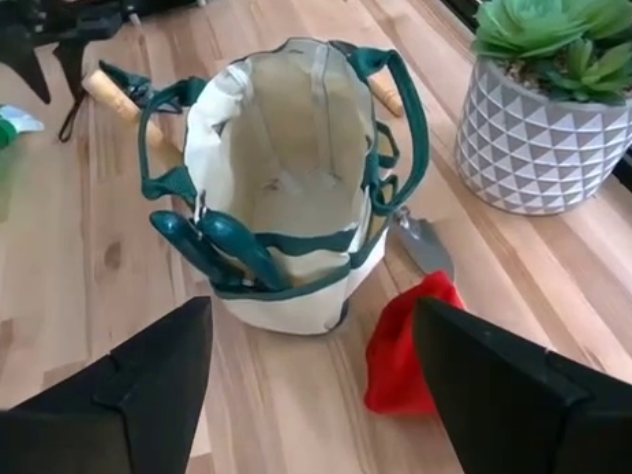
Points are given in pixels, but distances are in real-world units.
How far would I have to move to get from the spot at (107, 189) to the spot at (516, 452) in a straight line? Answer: About 48.3cm.
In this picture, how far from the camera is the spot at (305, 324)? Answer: About 32.5cm.
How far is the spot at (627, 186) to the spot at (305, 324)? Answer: About 32.2cm.
